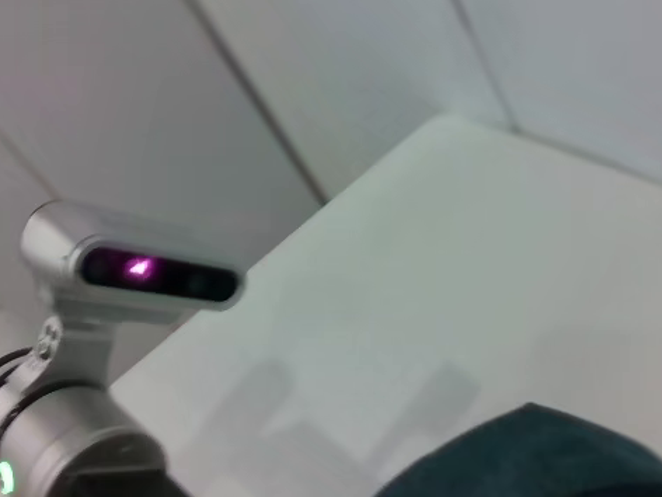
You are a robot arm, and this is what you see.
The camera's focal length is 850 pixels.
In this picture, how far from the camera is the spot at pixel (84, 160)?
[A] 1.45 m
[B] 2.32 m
A
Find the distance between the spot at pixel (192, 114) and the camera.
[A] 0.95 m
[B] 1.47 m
B
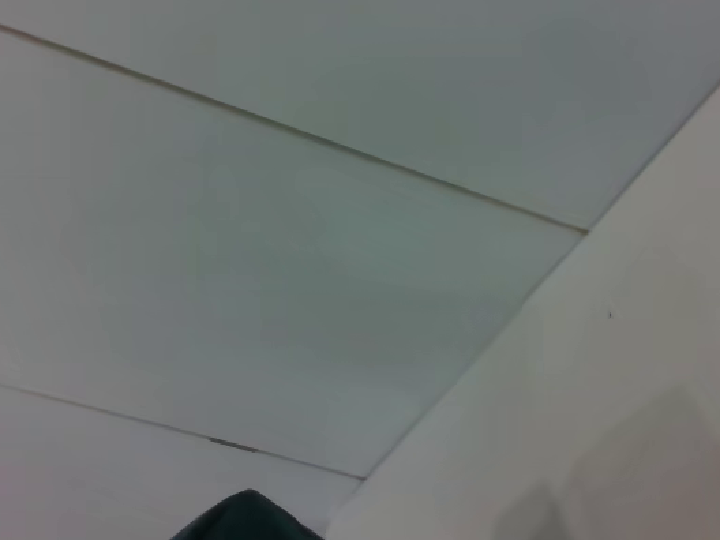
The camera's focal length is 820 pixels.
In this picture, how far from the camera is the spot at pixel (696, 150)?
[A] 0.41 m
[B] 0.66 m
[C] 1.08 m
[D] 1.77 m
A
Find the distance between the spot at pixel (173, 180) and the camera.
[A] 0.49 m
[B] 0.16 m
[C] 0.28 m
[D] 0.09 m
A
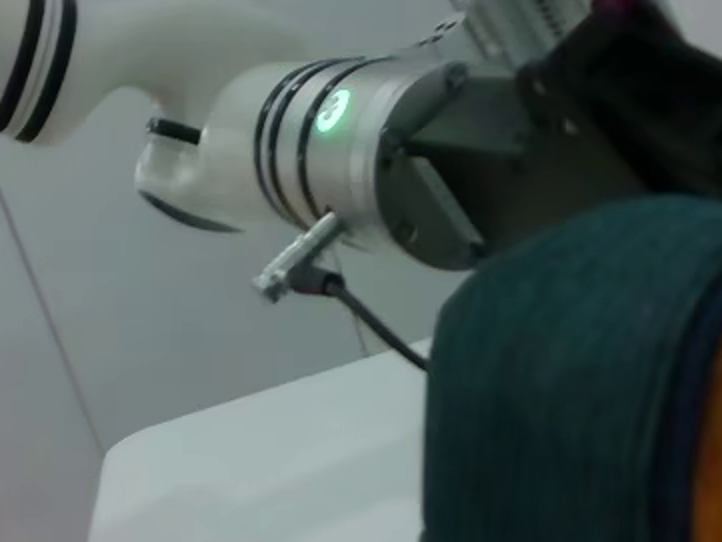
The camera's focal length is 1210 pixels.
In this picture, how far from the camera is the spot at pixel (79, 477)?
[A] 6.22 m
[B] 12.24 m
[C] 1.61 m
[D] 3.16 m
C
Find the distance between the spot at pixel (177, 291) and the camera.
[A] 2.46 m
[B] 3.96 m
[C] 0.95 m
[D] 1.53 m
D
